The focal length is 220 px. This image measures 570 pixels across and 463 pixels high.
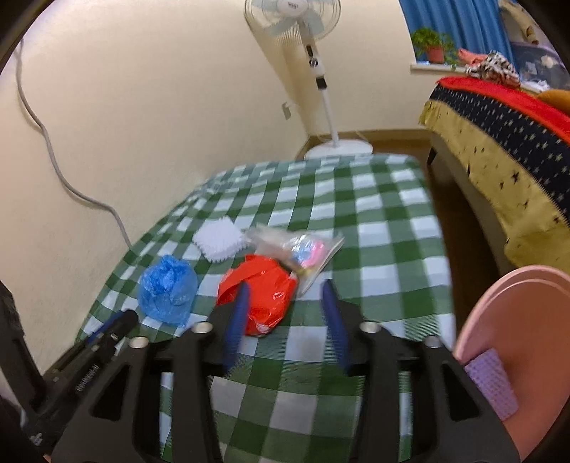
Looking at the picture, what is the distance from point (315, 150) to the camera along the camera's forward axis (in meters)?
1.21

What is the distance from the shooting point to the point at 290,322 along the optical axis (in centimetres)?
17.6

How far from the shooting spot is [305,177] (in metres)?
0.36

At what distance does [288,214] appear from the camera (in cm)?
30.1

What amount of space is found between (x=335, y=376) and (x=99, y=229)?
1.339ft

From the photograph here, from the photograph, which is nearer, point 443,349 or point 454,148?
point 443,349

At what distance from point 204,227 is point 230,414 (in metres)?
0.26

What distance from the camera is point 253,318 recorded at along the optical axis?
0.16 m

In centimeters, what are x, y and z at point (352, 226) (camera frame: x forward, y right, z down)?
(23.6, 7.6, -0.9)

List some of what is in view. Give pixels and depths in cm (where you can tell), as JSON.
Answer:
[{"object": "crumpled red plastic bag", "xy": [265, 296], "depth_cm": 17.6}, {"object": "clear plastic packet", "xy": [303, 249]}, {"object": "pink bin", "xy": [513, 321]}]

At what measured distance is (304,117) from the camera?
126.4 cm

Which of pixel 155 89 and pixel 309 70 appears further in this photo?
pixel 309 70

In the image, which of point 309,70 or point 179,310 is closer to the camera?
point 179,310

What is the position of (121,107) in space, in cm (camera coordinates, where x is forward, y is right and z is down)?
(28.8, -32.4, -25.1)

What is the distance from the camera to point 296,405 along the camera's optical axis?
0.12 metres

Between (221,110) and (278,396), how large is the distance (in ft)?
2.31

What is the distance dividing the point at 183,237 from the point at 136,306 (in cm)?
13.9

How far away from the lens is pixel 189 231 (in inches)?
13.36
